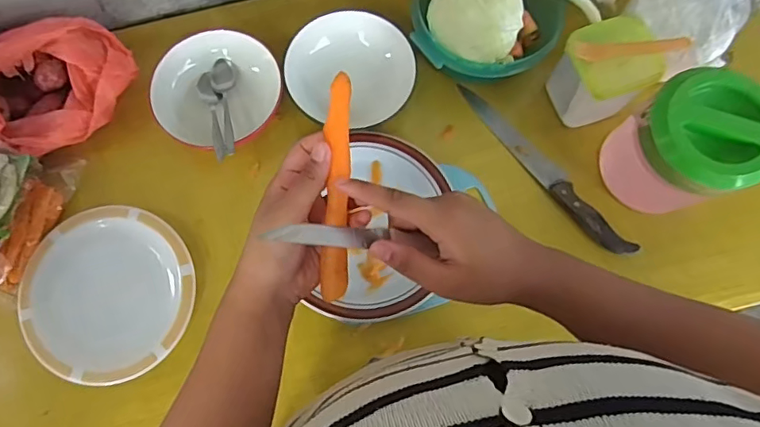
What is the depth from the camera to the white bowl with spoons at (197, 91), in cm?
71.5
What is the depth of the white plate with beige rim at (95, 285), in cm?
66.4
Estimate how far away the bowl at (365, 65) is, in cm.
71.2
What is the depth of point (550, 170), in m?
0.686
